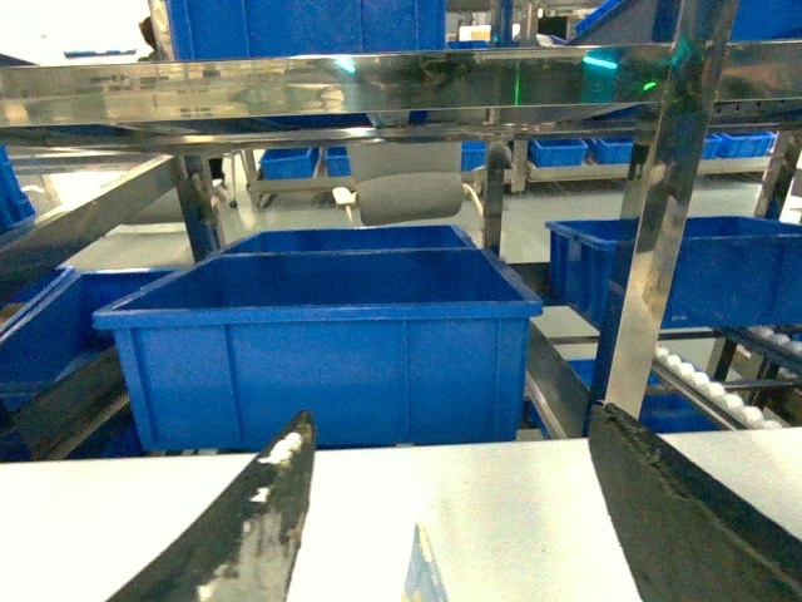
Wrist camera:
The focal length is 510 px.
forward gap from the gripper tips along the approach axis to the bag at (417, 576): 69 mm.
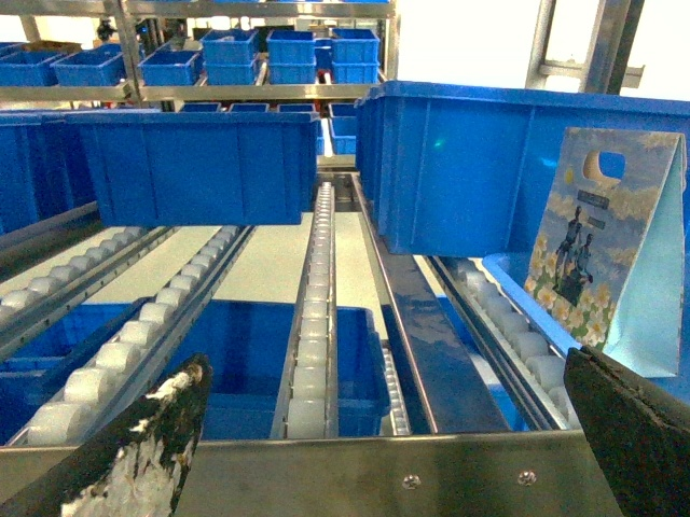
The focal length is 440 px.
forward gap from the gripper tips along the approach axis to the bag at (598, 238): 184 mm.
